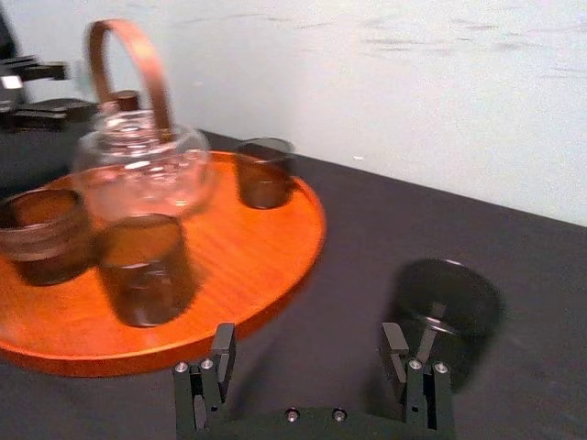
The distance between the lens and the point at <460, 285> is 25.0 centimeters.
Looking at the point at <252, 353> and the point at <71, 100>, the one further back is the point at <71, 100>.
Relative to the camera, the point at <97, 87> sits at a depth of 38.9 centimeters.
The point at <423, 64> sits 40.7 centimeters from the camera.
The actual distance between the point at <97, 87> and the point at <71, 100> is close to 53.1 centimeters.
